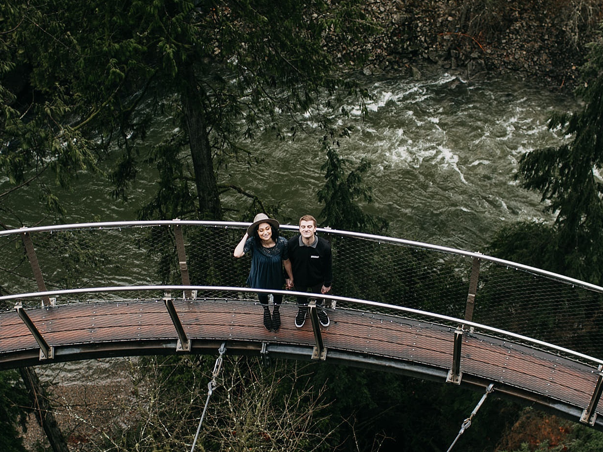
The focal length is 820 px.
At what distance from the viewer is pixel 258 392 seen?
12807 millimetres

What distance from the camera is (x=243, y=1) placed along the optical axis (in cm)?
1148

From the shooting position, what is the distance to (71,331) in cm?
897

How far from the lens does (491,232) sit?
19.1 meters

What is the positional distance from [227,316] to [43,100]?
62.1 ft

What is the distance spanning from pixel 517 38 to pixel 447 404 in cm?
1398

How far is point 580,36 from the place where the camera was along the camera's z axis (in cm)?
2471

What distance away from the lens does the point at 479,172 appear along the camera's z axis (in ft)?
68.5

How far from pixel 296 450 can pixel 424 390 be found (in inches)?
142

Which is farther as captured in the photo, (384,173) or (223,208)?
(384,173)

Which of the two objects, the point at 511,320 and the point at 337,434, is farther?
the point at 337,434

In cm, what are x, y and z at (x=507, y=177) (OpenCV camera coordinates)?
(514, -121, 2065)

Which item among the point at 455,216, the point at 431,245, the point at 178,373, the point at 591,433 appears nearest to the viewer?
the point at 431,245

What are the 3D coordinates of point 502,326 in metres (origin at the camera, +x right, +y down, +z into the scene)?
(2.21, 1.11, 9.03)

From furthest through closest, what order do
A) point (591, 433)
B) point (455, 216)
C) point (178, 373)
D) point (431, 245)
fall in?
1. point (455, 216)
2. point (178, 373)
3. point (591, 433)
4. point (431, 245)

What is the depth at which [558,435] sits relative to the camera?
46.2 feet

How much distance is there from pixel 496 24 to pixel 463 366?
1876 centimetres

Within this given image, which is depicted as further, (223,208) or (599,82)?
(223,208)

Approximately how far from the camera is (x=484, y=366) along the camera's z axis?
8.63 meters

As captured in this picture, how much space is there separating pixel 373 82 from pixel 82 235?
1452cm

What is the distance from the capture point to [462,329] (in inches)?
323

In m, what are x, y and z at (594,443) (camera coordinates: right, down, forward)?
(3.76, 2.81, 10.57)

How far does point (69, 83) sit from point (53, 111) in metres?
3.51
